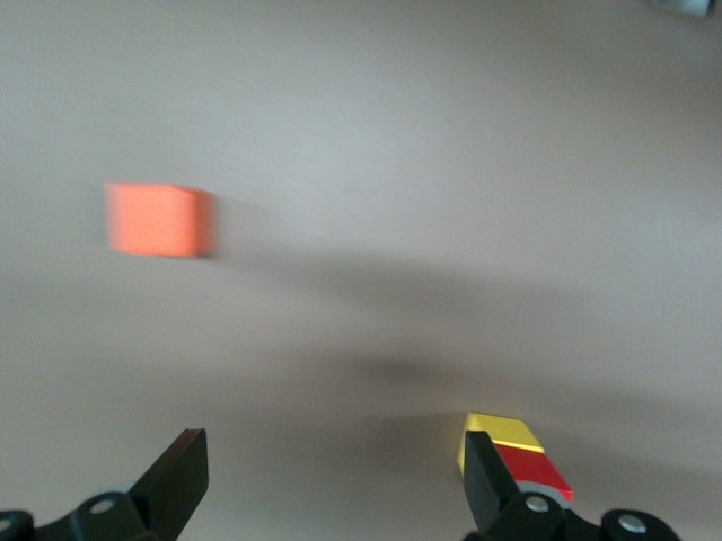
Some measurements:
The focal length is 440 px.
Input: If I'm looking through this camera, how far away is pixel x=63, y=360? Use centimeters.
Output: approx. 38.4cm
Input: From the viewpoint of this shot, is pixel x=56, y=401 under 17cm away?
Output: no
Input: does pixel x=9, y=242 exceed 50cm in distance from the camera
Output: no
